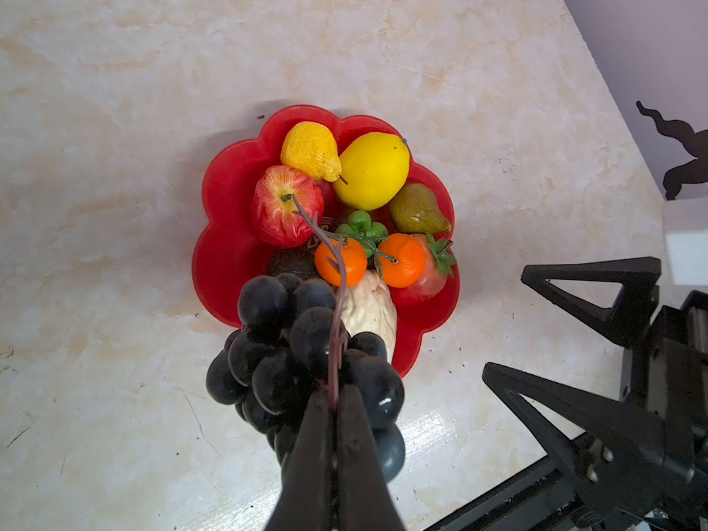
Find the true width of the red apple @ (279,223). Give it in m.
From the image, the width of the red apple @ (279,223) is estimated at 0.060 meters.

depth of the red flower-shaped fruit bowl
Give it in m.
The red flower-shaped fruit bowl appears at a camera distance of 0.303 meters.

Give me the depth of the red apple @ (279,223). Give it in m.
The camera is separated from the red apple @ (279,223) by 0.293 meters.

